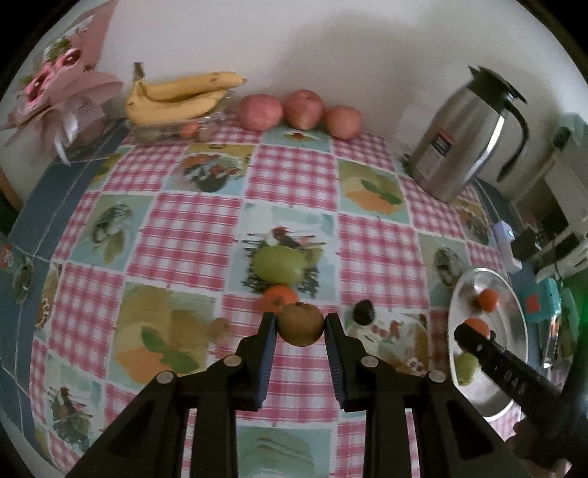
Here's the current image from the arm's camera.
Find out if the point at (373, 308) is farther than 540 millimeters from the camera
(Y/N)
N.
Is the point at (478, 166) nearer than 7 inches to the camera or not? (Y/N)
N.
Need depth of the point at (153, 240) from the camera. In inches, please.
9.1 inches.
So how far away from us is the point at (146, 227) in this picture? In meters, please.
0.235 meters.
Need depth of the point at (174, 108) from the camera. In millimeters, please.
261 millimeters.
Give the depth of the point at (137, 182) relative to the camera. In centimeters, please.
26.1 centimeters.
